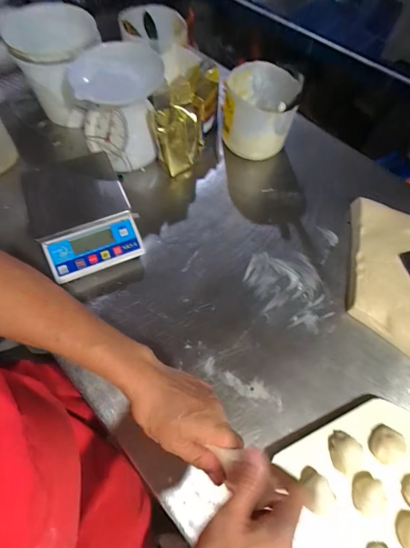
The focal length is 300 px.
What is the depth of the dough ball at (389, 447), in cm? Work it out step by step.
Edges: (385, 425), (385, 464)
True span ~ 6.0 cm
Apparent span = 464 - 425 = 39 px
Depth = focal length * true span / apparent span = 300 * 6.0 / 39 = 46.2 cm
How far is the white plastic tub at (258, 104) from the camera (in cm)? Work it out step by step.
Edges: (261, 60), (261, 161)
True span ~ 24.0 cm
Apparent span = 161 - 60 = 101 px
Depth = focal length * true span / apparent span = 300 * 24.0 / 101 = 71.3 cm
